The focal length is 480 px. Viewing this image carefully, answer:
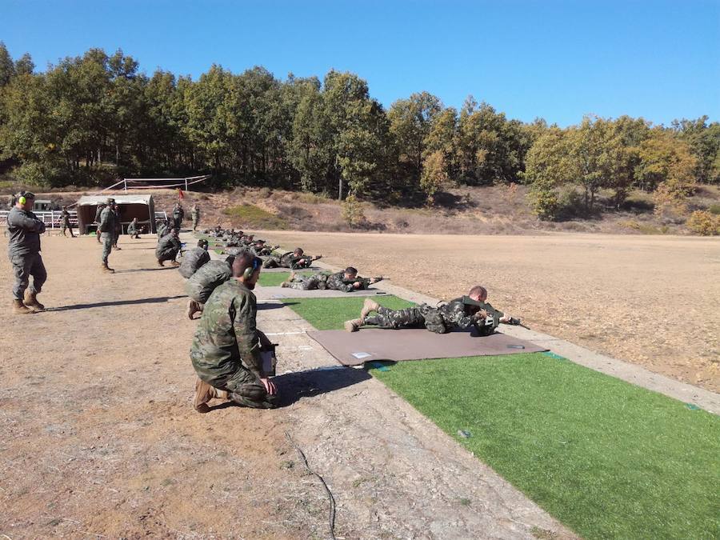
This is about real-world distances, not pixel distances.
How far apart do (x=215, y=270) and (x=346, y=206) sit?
40557 millimetres

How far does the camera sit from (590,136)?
61.6 metres

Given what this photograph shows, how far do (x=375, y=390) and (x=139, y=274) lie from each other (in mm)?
11019

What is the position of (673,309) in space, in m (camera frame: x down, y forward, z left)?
(0.85, 10.38, -6.77)

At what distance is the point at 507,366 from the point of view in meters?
5.78

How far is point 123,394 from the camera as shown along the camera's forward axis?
15.9ft

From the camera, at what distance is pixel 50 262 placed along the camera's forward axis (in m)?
16.0

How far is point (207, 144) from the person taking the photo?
54844mm

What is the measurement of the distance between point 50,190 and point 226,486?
169 feet

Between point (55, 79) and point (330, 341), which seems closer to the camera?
point (330, 341)

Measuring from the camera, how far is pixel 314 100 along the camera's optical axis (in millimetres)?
58250

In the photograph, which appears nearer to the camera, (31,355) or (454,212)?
(31,355)

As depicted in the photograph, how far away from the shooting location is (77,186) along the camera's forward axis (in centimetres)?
4716

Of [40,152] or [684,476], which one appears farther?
[40,152]

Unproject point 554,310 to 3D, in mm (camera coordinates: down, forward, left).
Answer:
(827, 9719, -3931)

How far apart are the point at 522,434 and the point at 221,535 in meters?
2.48

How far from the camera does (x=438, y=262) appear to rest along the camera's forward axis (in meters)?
19.1

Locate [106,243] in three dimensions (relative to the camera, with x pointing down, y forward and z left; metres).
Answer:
(-0.73, 13.25, 6.99)

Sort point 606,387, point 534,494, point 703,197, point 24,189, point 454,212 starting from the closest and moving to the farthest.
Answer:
point 534,494 → point 606,387 → point 24,189 → point 454,212 → point 703,197

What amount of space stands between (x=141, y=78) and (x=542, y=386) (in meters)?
69.7

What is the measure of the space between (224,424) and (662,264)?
21.8m

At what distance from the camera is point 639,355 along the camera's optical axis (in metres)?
6.74

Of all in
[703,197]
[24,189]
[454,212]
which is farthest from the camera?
[703,197]
